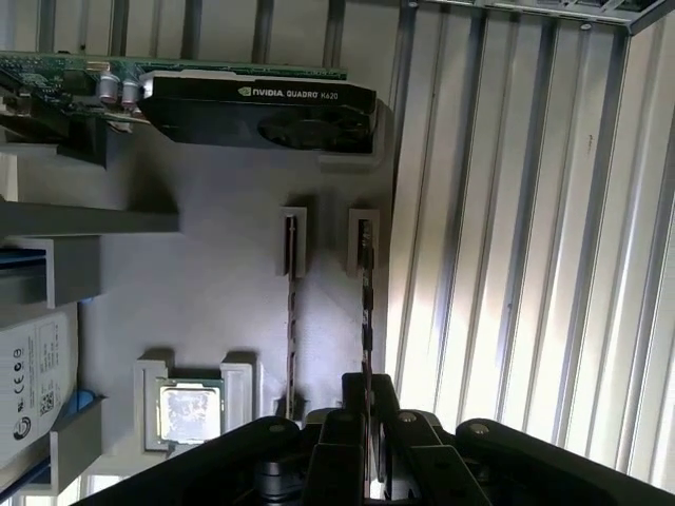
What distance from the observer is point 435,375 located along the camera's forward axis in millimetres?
241

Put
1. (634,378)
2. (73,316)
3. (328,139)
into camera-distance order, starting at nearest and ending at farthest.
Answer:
(328,139) < (73,316) < (634,378)

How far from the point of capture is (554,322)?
0.239 metres

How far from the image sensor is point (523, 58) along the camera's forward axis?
0.737ft

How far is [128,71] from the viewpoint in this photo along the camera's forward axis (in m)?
0.153

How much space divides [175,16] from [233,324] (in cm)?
17.1

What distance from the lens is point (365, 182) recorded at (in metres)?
0.226

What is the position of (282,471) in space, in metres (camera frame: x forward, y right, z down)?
(0.103, -0.014, 0.053)

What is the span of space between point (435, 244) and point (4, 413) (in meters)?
0.221

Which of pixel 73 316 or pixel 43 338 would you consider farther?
pixel 73 316

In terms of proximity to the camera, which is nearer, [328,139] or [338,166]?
[328,139]

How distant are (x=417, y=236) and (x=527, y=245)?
0.063 metres

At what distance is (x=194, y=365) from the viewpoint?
9.19 inches

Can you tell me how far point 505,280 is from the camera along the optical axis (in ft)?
0.775

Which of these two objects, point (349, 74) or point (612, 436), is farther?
point (612, 436)

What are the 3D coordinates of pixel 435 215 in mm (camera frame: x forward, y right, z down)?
(232, 54, -23)

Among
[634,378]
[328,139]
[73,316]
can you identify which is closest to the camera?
[328,139]

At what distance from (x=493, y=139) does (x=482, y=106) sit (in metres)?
0.019

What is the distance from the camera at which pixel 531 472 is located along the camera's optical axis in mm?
96

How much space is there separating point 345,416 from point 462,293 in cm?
13.7

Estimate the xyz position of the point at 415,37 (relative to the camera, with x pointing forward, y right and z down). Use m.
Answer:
(0.224, 0.042, -0.119)

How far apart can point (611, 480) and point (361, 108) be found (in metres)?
0.132

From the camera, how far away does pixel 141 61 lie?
0.488 feet
